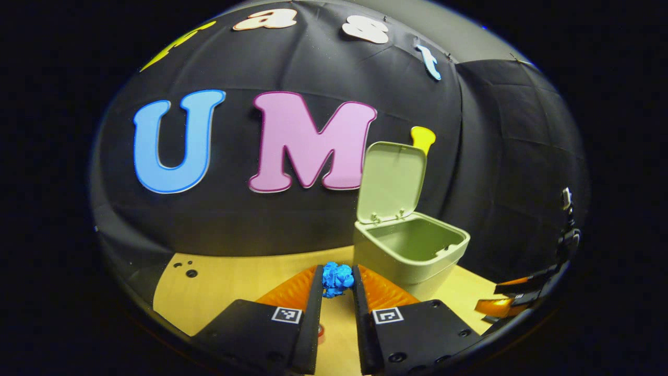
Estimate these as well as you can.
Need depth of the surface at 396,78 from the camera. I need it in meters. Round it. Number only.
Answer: 0.46
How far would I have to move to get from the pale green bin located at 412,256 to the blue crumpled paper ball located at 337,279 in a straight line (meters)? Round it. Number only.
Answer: 0.42
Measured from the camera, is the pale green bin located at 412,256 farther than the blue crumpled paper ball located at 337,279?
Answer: Yes.
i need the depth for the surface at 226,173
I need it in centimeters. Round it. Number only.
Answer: 37
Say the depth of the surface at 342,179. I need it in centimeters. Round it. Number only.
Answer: 50
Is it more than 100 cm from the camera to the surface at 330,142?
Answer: No.
